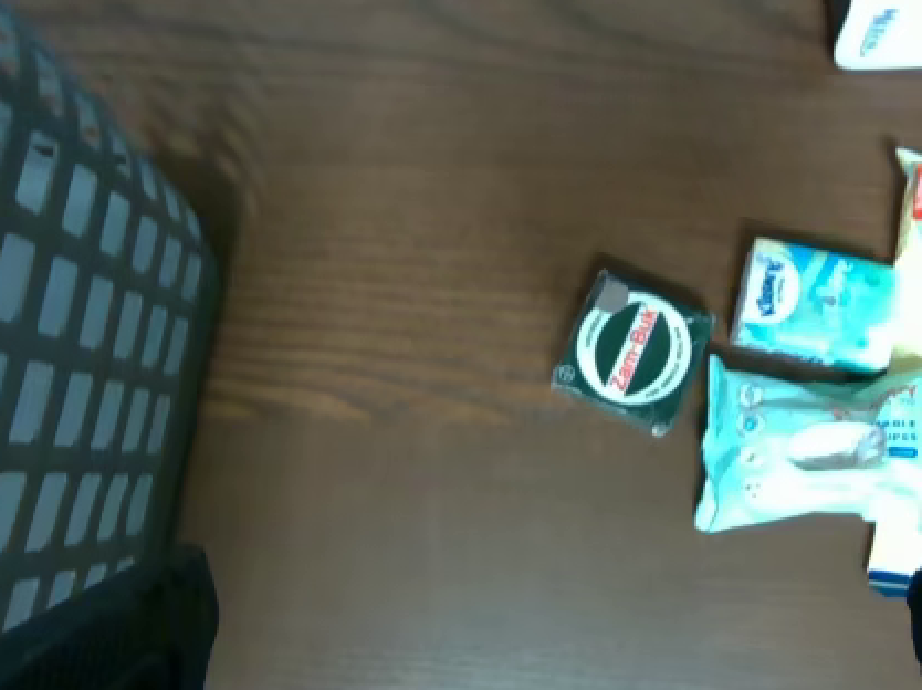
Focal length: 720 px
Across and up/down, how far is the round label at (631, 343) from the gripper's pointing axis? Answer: right by 0.037 meters and down by 0.087 meters
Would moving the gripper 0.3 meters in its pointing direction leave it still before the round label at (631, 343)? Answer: no
